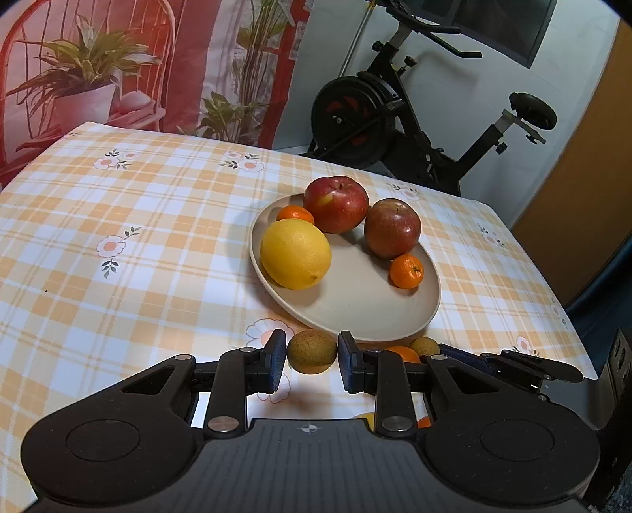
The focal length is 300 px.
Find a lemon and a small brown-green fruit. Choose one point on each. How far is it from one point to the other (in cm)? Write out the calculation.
Lemon: pixel (295, 250), depth ≈ 22.7 cm
Small brown-green fruit: pixel (312, 349), depth ≈ 13.9 cm
Gap in the image plane ≈ 5.4 cm
Depth gap = 22.7 − 13.9 = 8.8 cm
Straight-line distance = √(gap in the image plane² + depth gap²) = √(5.4² + 8.8²) = 10.3 cm
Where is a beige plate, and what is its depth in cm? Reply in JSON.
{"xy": [354, 298], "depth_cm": 27.2}
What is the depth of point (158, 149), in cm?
37.3
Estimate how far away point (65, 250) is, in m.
0.21
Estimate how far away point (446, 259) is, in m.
0.37
